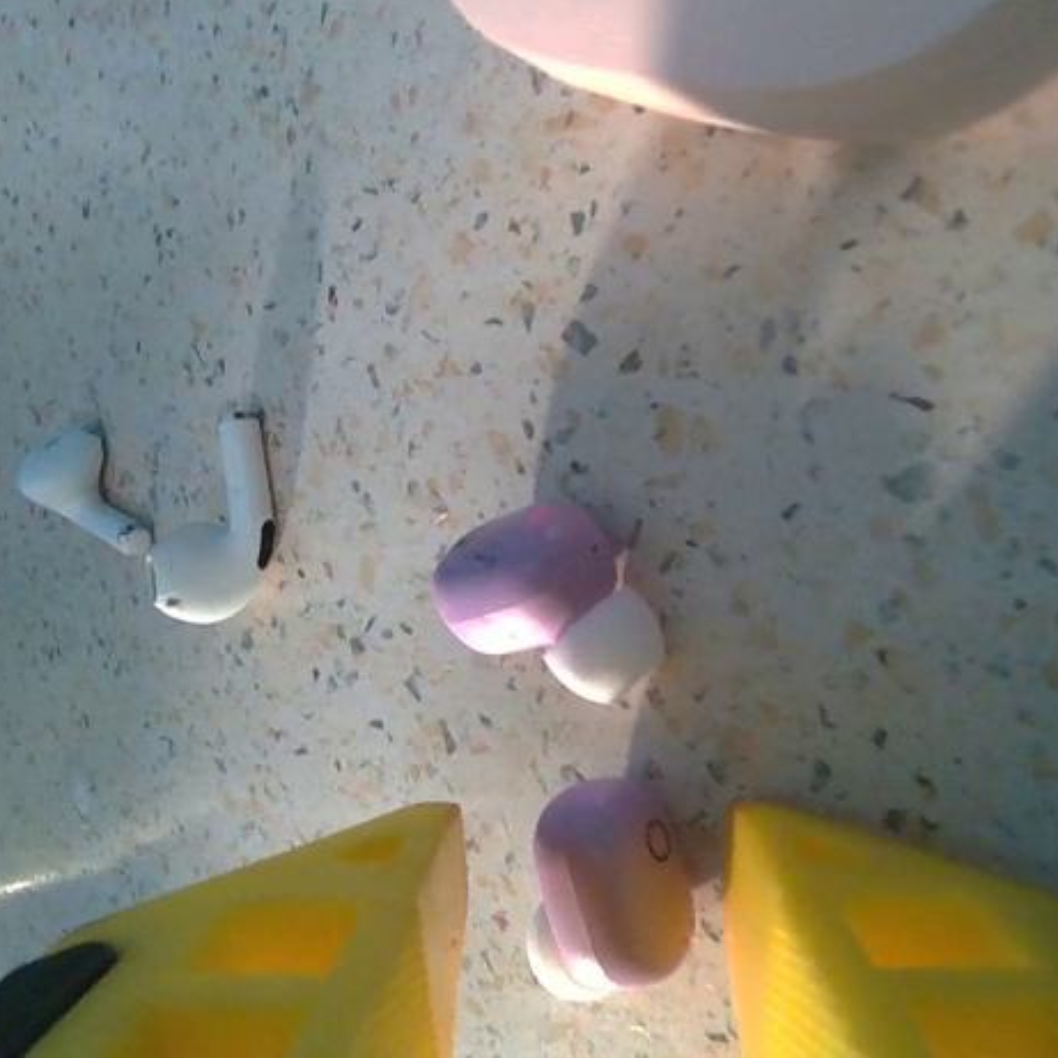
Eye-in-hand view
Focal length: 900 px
(1) check: width of the lavender earbud @ (533, 577) < 3 cm?
Solution: yes
